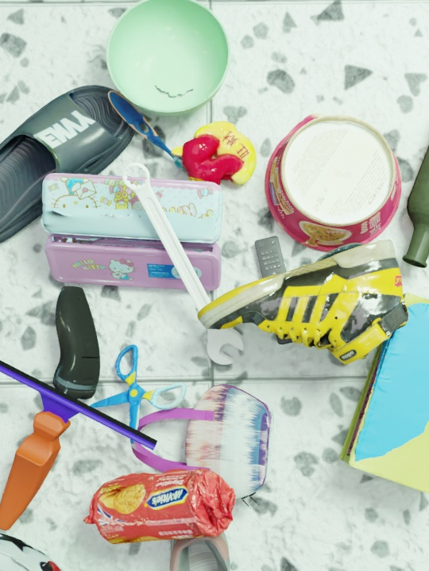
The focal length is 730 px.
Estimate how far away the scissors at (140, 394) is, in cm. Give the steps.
Opposite edges: (115, 359), (184, 397)
Physical size across the line of sight ≈ 9.6 cm
Size in the image = √((184 - 115)² + (397 - 359)²) = 79 px
Depth = focal length × physical size / size in the image = 730 × 9.6 / 79 = 88.7 cm
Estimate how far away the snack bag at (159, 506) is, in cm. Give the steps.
Opposite edges: (89, 511), (235, 500)
Physical size across the line of sight ≈ 16.9 cm
Size in the image = √((235 - 89)² + (511 - 500)²) = 146 px
Depth = focal length × physical size / size in the image = 730 × 16.9 / 146 = 84.5 cm
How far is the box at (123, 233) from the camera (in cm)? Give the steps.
Opposite edges: (41, 224), (220, 232)
Physical size across the line of sight ≈ 21.6 cm
Size in the image = √((220 - 41)² + (232 - 224)²) = 179 px
Depth = focal length × physical size / size in the image = 730 × 21.6 / 179 = 88.1 cm
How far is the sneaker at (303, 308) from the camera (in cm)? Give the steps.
Opposite edges: (199, 321), (394, 250)
Physical size across the line of sight ≈ 23.7 cm
Size in the image = √((394 - 199)² + (321 - 250)²) = 208 px
Depth = focal length × physical size / size in the image = 730 × 23.7 / 208 = 83.2 cm
